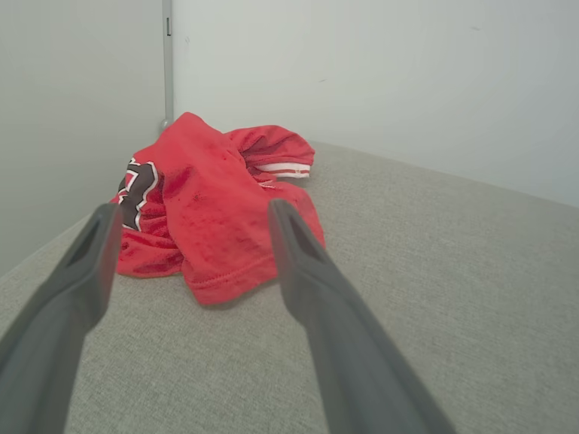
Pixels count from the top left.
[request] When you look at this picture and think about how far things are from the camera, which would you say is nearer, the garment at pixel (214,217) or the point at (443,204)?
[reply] The garment at pixel (214,217)
